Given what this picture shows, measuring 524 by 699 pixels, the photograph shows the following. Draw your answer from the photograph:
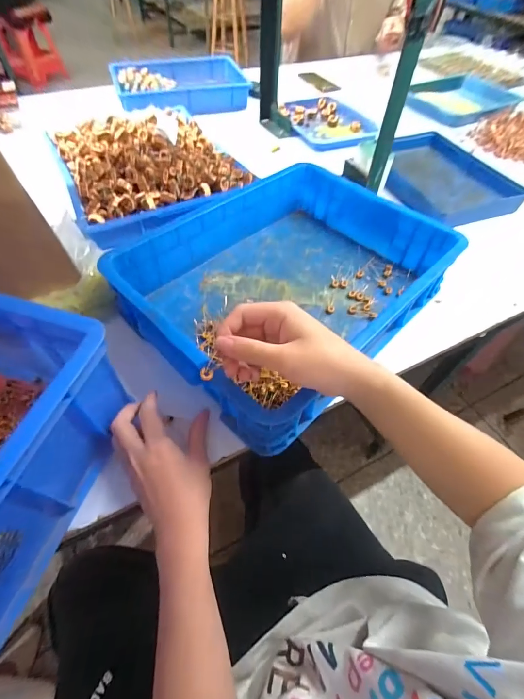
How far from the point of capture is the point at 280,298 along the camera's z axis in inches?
20.44

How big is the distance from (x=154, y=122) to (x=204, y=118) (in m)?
0.333

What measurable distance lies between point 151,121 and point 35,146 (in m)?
0.391

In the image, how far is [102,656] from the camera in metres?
0.392

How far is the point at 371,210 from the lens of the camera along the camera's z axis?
564 millimetres

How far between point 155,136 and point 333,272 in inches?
17.56

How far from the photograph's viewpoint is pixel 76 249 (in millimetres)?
459

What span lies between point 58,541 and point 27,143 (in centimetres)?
95.5

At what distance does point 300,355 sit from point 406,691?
26.2 cm

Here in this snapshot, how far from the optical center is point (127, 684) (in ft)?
1.228

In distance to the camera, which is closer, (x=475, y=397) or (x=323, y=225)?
(x=323, y=225)

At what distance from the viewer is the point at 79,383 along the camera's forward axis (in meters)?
0.281

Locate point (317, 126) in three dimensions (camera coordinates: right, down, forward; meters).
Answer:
(0.152, -0.610, 0.907)

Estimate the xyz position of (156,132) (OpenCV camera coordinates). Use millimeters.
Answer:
(-208, -428, 653)

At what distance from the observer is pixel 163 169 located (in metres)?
0.600

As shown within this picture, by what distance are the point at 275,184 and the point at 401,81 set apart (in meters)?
0.246

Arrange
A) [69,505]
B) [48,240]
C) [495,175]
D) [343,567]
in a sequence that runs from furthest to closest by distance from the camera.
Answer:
[495,175]
[343,567]
[48,240]
[69,505]

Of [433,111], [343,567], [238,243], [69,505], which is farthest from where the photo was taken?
[433,111]

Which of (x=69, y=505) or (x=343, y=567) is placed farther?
(x=343, y=567)

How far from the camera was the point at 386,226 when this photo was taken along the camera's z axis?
0.558 m

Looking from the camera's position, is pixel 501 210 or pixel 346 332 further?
pixel 501 210

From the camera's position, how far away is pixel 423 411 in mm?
286

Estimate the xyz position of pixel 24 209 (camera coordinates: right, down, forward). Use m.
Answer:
(-0.275, -0.162, 0.384)
